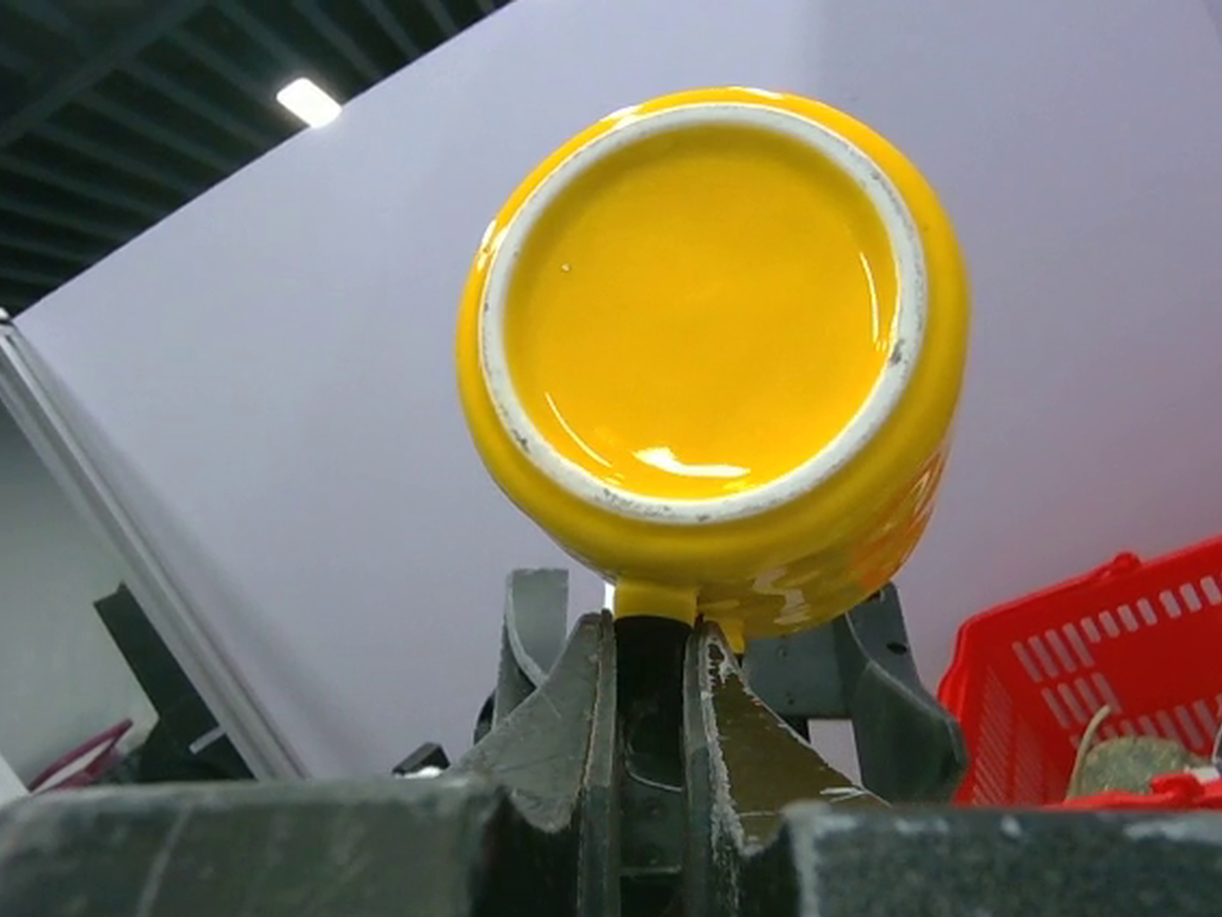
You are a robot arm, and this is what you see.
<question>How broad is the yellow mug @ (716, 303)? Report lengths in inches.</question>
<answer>Looks like 2.9 inches.</answer>
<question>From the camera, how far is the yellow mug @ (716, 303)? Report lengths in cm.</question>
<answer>Around 12.4 centimeters.</answer>
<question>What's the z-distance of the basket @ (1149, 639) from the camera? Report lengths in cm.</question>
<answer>Approximately 70.9 centimeters.</answer>
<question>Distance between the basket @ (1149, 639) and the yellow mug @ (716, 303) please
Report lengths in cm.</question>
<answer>roughly 71.9 centimeters</answer>
